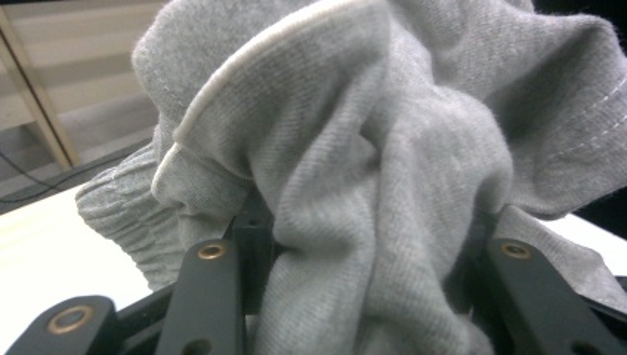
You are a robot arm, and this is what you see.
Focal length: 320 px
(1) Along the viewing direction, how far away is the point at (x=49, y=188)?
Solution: About 124.0 centimetres
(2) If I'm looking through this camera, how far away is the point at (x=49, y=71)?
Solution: About 110.8 centimetres
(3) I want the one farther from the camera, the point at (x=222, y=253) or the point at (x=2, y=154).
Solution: The point at (x=2, y=154)
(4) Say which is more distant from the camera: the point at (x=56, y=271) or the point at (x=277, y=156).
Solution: The point at (x=56, y=271)
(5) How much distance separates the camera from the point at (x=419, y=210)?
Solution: About 6.6 centimetres
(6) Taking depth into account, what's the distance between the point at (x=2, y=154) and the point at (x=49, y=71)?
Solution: About 39.8 centimetres
